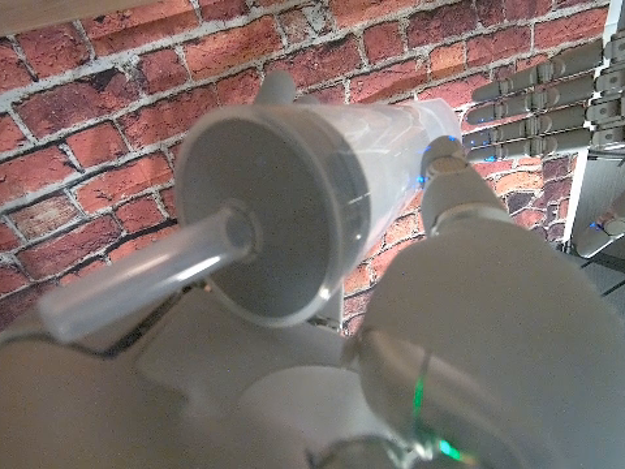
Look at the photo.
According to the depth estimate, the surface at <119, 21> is 477 millimetres from the camera.
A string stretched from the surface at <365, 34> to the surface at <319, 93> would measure 136 millimetres.
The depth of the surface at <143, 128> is 542 millimetres.
